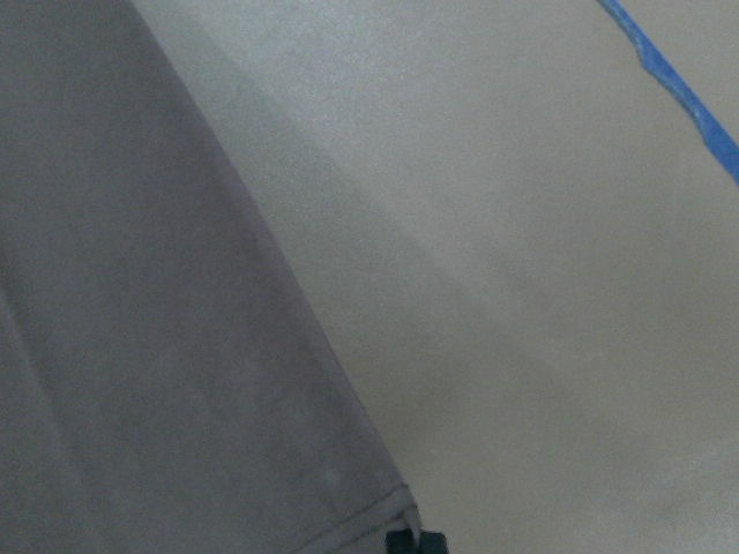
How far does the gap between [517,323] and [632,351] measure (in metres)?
0.045

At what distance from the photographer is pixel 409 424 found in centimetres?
21.7

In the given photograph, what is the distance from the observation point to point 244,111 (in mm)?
244

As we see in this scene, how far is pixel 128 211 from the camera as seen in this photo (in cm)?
21.4

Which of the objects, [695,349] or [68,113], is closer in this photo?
[695,349]

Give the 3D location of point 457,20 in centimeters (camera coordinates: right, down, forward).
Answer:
(3.9, -11.4, 23.9)

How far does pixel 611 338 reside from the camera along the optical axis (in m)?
0.213

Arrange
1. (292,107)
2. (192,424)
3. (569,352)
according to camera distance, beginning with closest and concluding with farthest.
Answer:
1. (192,424)
2. (569,352)
3. (292,107)

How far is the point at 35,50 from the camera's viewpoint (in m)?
0.240

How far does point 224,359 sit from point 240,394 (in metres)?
0.014

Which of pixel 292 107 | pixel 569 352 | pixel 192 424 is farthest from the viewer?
pixel 292 107

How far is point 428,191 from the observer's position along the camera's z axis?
229mm

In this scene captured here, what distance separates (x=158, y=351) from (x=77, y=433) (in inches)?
1.80

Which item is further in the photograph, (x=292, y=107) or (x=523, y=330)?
(x=292, y=107)

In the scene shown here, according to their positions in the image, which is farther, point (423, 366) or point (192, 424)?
point (423, 366)

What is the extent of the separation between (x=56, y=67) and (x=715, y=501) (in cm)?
32.5

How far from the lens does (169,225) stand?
208 millimetres

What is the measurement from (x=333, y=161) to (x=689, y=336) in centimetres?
16.3

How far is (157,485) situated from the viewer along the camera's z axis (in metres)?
0.193

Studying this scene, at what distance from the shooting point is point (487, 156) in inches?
8.99

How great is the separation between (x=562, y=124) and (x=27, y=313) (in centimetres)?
23.6

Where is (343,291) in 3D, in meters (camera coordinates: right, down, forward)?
(-0.012, 0.007, 0.228)

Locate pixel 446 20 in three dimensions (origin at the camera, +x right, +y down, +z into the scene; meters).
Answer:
(0.034, -0.115, 0.240)
